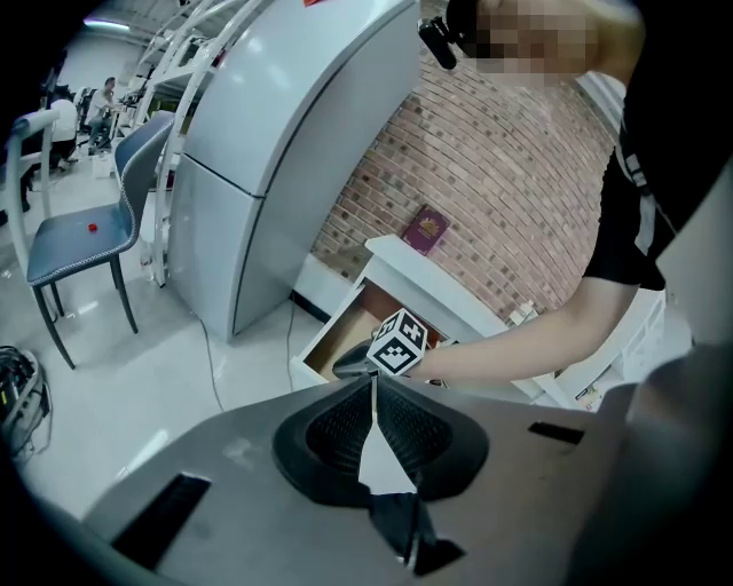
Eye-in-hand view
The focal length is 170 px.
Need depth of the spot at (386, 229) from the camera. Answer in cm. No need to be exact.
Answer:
90
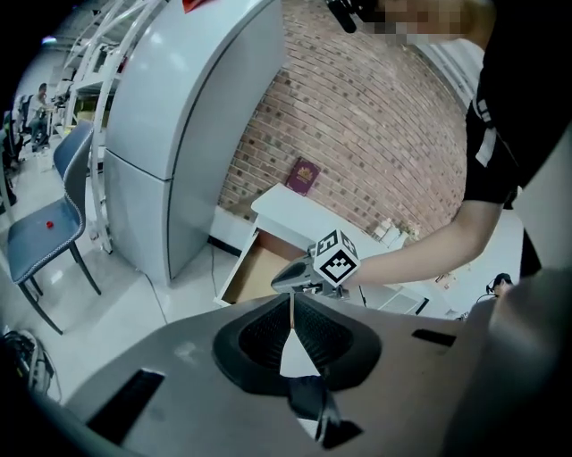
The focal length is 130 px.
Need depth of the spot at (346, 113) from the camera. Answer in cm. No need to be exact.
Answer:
69
